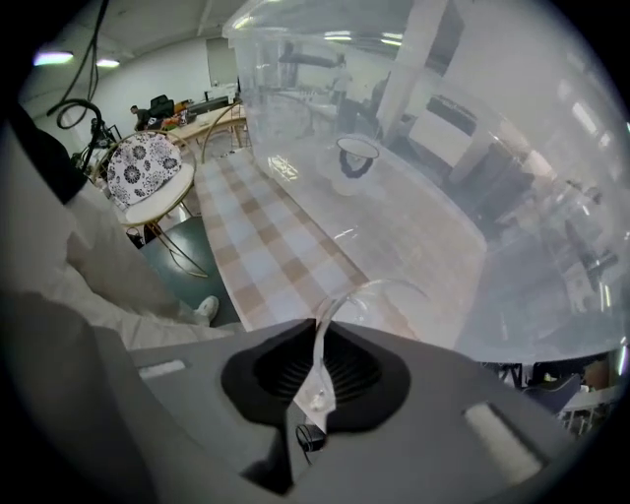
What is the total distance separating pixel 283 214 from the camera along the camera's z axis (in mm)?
268

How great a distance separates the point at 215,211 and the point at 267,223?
0.108 metres

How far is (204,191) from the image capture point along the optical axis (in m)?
0.258

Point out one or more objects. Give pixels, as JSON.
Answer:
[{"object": "cup", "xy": [355, 156]}, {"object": "bin", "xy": [473, 118]}, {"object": "floral stool", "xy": [148, 173]}]

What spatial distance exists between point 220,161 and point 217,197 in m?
0.141

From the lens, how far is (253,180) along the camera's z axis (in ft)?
0.968

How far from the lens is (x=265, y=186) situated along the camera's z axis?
0.293 meters

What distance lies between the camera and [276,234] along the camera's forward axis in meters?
0.244

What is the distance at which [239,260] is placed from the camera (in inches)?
8.41

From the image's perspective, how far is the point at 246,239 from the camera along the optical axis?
0.229 metres

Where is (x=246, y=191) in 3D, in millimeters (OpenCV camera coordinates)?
(-149, -117, 277)

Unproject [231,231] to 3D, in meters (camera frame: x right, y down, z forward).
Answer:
(-0.149, -0.028, 0.230)

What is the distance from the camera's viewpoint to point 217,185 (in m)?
0.271
